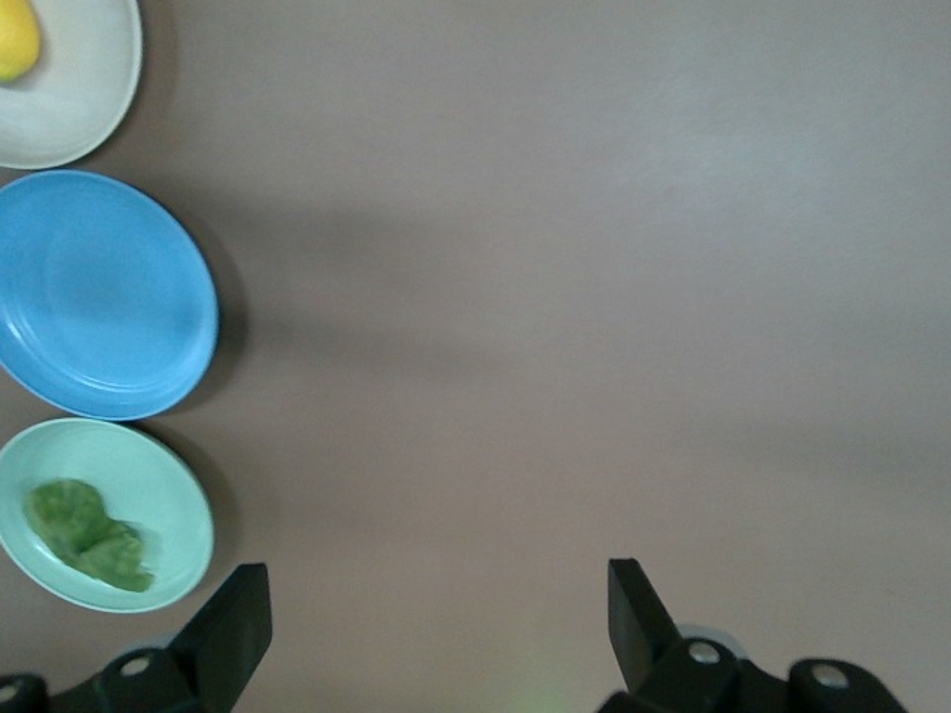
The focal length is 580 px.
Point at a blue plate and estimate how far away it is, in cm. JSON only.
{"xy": [107, 290], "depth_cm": 45.7}
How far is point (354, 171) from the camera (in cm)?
43.1
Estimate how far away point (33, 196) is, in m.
0.435
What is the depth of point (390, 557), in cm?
53.0
